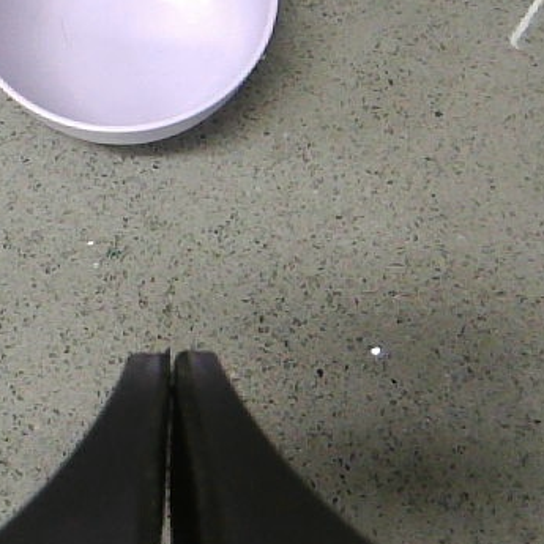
* **fingertip-to-bowl @ (120,2) lateral offset (millimeters; count right as positive):** -24
* **fingers to the bowl @ (120,2) forward along the approach axis (millimeters):** 293
* **the bowl @ (120,2) vert. offset from the gripper's centerline, wrist cam (millimeters; use signs: + is down):** -31
